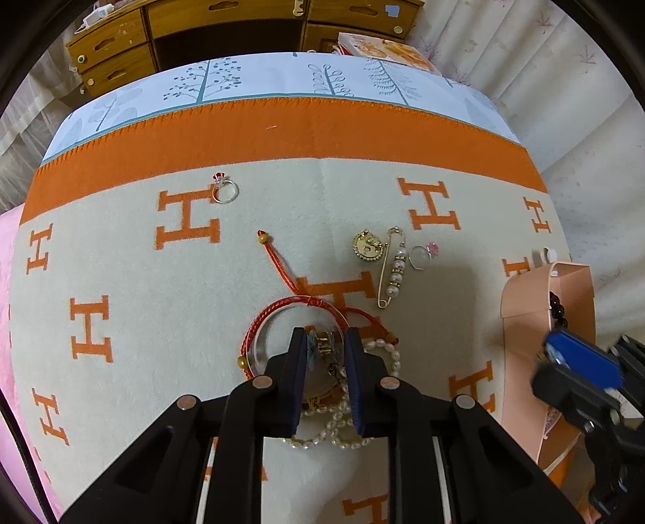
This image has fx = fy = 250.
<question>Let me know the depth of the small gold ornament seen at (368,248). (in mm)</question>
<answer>Depth: 153mm.</answer>
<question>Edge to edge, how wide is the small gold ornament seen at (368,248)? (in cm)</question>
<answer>roughly 2.0cm</answer>
